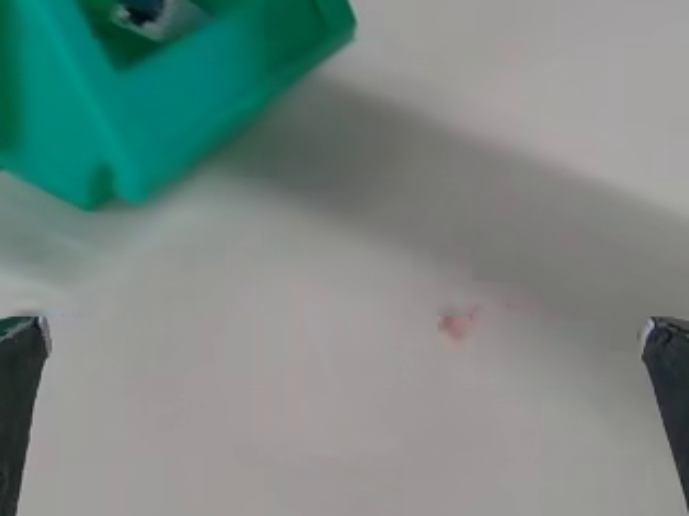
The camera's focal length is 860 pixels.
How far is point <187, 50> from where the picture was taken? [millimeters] 228 mm
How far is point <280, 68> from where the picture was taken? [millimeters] 260 mm
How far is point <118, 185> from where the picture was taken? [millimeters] 211 mm
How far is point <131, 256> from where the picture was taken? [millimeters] 229 mm
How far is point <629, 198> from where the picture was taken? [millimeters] 302 mm
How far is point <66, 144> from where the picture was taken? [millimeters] 215 mm
